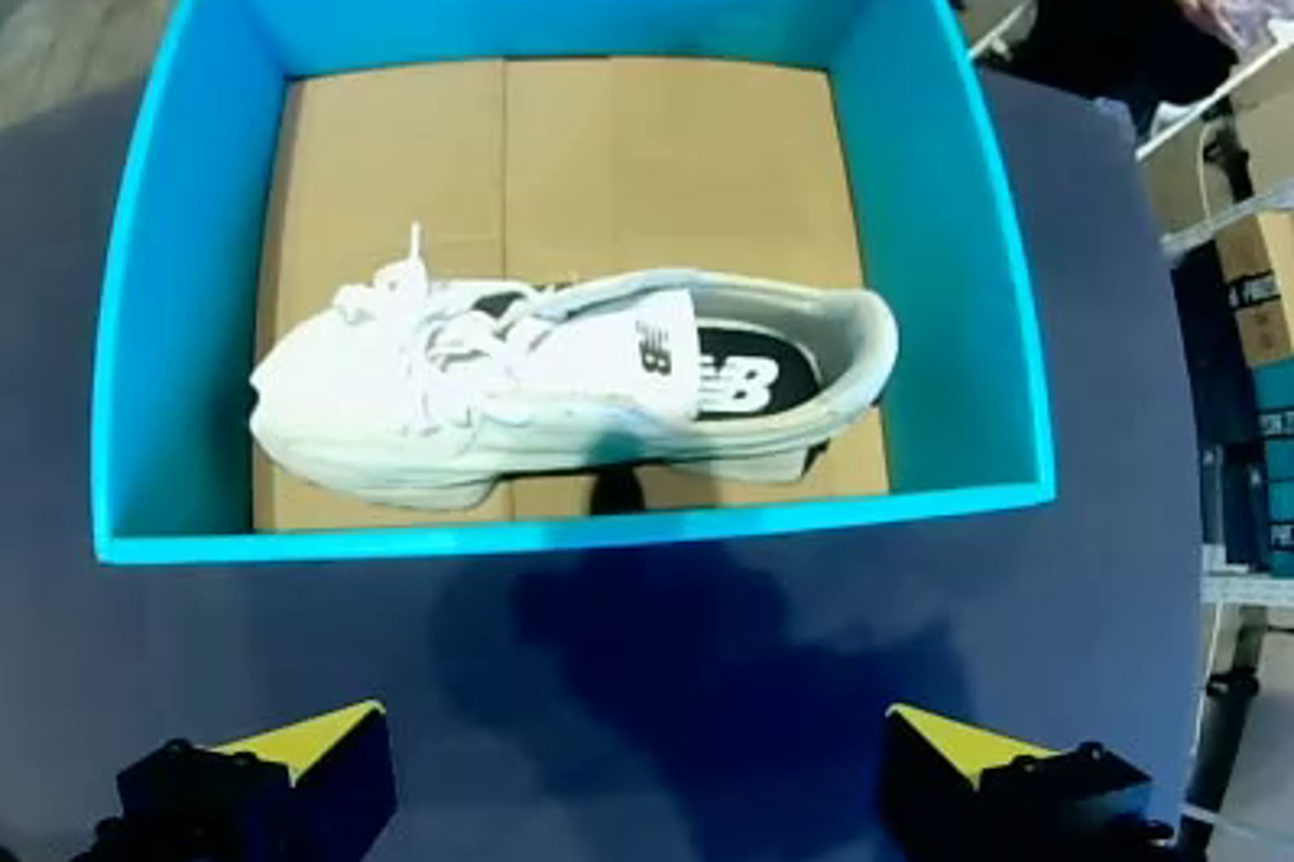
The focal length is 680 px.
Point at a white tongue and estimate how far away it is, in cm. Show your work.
Location: (634, 351)
Opposite edges: (553, 331), (700, 358)
Apparent size = √((700 - 553)² + (358 - 331)²) = 149 px
Actual size ≈ 5.8 cm
Distance from the camera = focal length · actual size / apparent size = 680 · 5.8 / 149 = 26.5 cm
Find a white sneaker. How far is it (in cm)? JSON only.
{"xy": [416, 393], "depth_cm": 26.1}
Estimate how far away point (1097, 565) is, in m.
0.397
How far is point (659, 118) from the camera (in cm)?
37.5
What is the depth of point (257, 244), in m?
0.332
